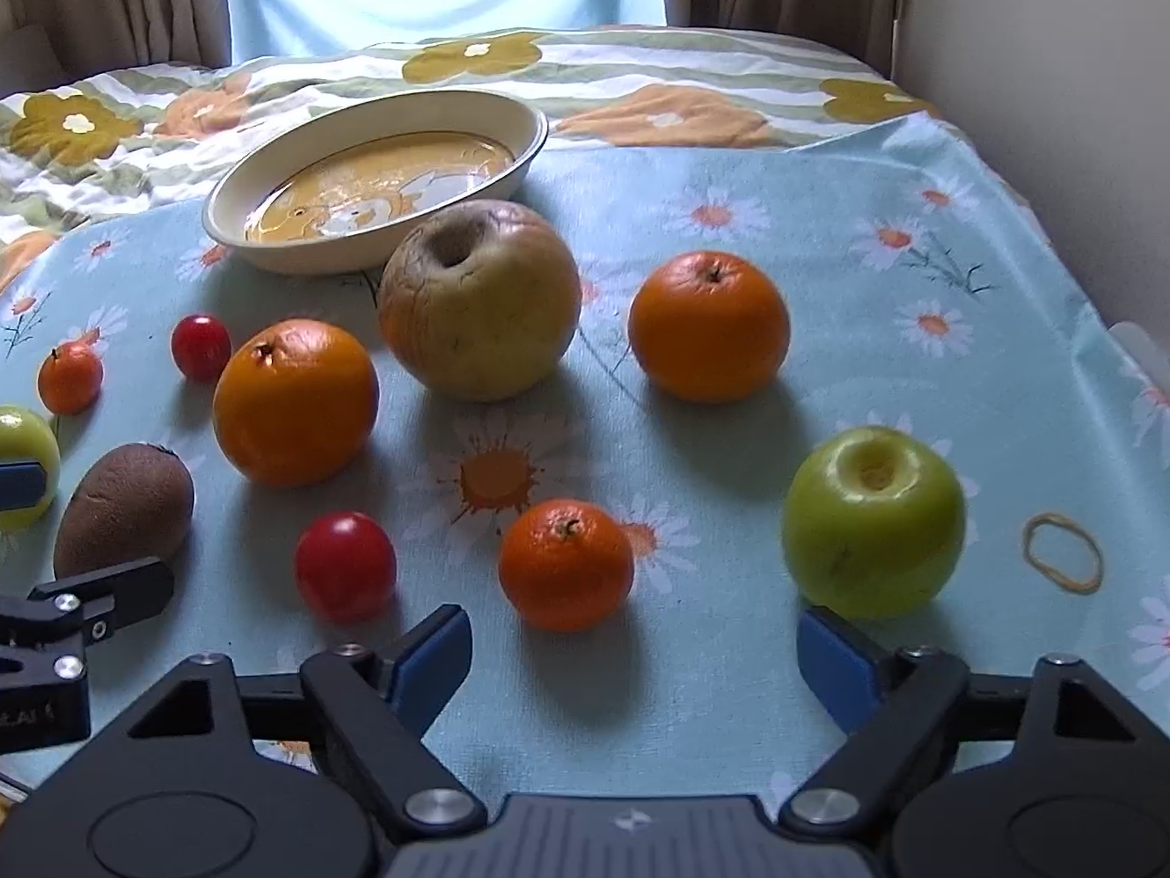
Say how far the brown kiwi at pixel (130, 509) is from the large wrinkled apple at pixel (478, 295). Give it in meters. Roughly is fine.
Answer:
Approx. 0.14 m
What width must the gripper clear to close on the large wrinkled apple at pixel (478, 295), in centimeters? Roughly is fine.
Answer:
Approx. 7 cm
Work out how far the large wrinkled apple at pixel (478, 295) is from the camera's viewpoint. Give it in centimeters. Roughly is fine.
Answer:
Approx. 20 cm
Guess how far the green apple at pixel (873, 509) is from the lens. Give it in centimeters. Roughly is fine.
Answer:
Approx. 15 cm
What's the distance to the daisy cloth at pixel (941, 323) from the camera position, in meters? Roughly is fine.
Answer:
Approx. 0.27 m
